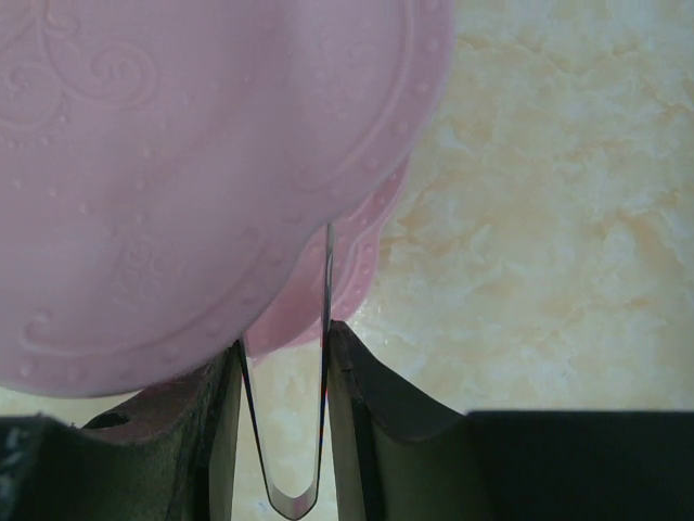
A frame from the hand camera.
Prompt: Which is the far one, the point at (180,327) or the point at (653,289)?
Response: The point at (653,289) is the more distant one.

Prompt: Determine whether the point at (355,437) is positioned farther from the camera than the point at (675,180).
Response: No

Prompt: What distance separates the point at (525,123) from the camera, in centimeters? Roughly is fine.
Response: The depth is 32 centimeters.

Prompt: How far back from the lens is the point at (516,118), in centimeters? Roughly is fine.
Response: It's 31 centimeters away.

